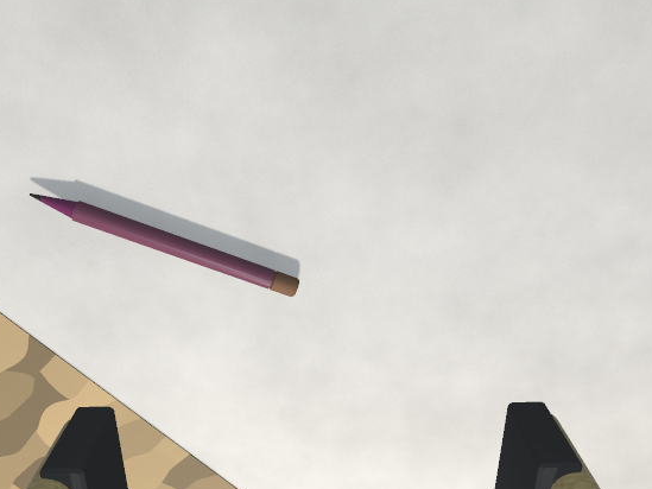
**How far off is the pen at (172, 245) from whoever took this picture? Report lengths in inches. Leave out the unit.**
10.4

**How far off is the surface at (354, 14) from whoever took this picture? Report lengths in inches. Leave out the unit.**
9.3

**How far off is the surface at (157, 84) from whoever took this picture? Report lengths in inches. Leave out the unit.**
9.7

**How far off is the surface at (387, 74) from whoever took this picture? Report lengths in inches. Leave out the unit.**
9.7

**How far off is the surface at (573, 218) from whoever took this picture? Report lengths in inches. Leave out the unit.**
10.7

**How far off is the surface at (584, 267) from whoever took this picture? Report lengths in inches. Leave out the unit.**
11.1

